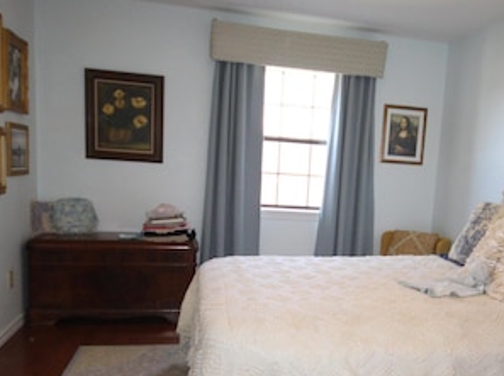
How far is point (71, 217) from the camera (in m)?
4.047
